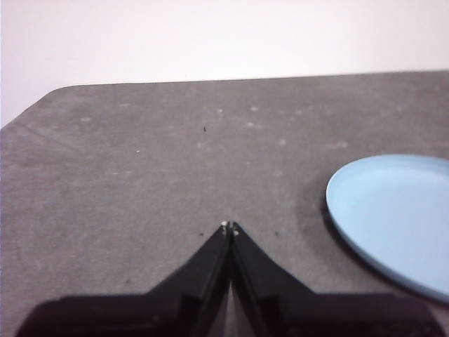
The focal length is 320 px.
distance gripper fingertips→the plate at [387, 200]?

268 mm

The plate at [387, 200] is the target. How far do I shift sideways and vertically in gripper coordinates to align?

168 mm to the right / 79 mm down

